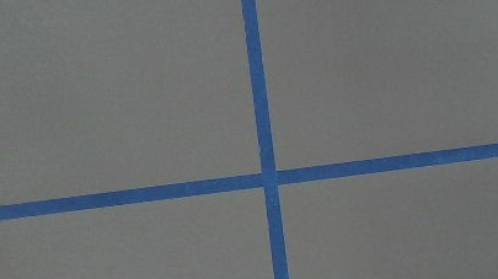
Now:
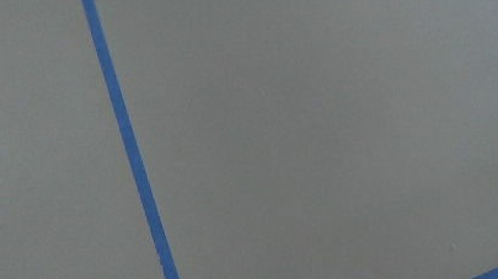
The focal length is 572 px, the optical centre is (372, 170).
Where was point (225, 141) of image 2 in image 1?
out of view
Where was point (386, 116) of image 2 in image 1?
out of view
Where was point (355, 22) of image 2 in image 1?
out of view
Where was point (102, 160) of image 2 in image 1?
out of view
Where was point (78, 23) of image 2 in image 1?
out of view
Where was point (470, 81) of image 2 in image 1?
out of view
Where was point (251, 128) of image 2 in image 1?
out of view
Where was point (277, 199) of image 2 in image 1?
out of view
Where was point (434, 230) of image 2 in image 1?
out of view
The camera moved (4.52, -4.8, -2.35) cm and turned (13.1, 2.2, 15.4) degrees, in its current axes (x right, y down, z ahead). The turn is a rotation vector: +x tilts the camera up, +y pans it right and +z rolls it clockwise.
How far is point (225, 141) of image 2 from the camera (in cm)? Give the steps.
Same point in image 1: out of view, so can't triangulate
Depth by eye ≈ 46.3 cm
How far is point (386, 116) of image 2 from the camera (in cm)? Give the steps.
Same point in image 1: out of view, so can't triangulate
Depth by eye ≈ 47.0 cm
